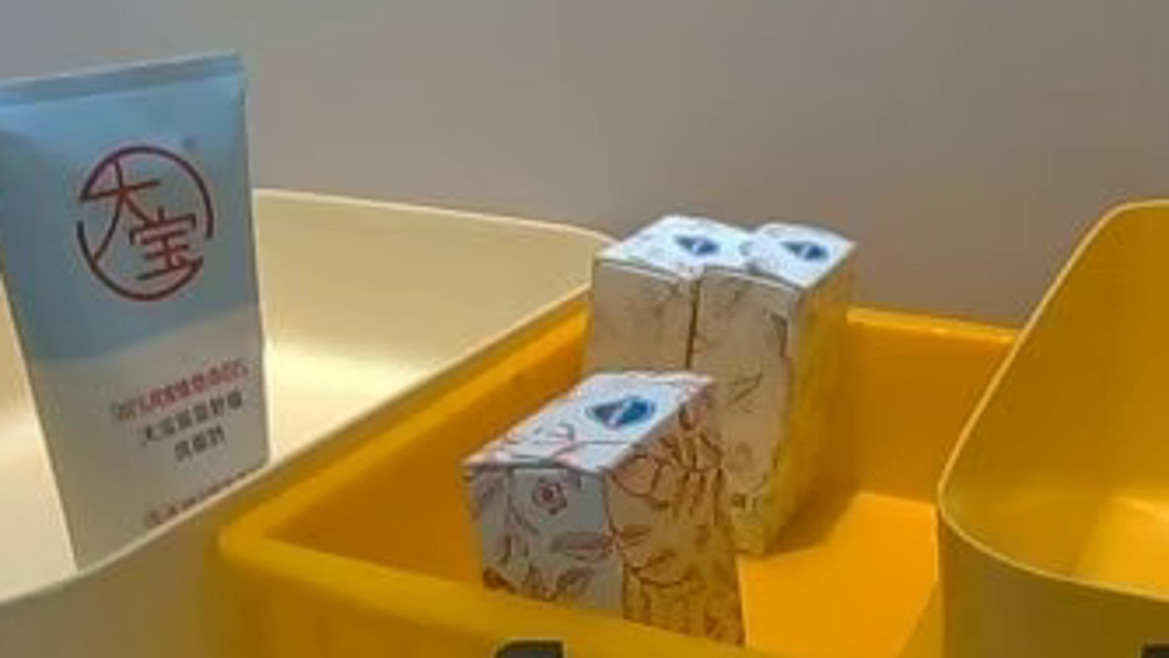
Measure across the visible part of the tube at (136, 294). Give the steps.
Real span ≈ 6.0 cm
Edges: (15, 328), (252, 263)
Span in the image = sqrt((252 - 15)^2 + (328 - 263)^2) = 246 px
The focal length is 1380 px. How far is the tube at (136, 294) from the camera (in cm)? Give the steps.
Distance = focal length * real span / span in the image = 1380 * 6.0 / 246 = 33.7 cm
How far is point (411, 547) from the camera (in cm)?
39.7
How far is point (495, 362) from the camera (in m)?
0.45
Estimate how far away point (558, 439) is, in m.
0.31
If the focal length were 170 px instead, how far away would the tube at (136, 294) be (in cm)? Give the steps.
Distance = focal length * real span / span in the image = 170 * 6.0 / 246 = 4.1 cm
